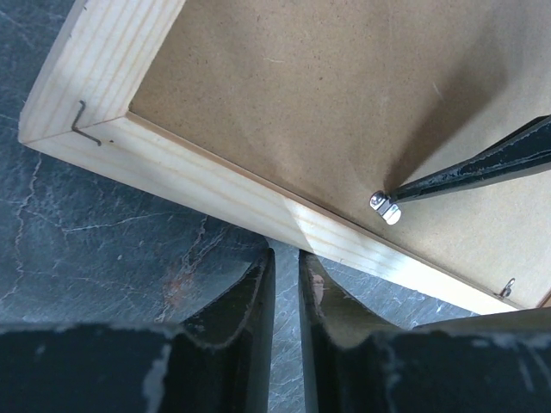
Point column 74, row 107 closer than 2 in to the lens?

no

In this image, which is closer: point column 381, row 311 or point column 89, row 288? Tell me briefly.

Point column 89, row 288, by the look of it.

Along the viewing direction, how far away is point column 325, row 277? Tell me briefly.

4 in from the camera.

